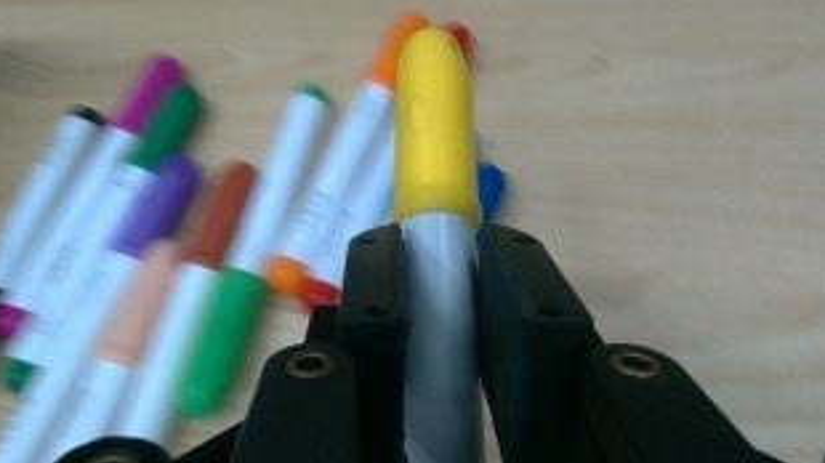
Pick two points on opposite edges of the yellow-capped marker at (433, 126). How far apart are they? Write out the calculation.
True size ≈ 1.6 cm
Endpoints: (397, 126), (472, 126)
Size in the image = 472 − 397 = 75 px
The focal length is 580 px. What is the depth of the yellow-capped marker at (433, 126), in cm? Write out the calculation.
Depth = focal length × true size ÷ size in the image = 580 × 1.6 ÷ 75 = 12.4 cm
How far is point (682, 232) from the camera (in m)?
0.190
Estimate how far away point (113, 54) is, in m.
0.288
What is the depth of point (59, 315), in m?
0.197
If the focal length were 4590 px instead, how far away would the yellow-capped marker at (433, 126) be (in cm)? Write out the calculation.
Depth = focal length × true size ÷ size in the image = 4590 × 1.6 ÷ 75 = 97.9 cm
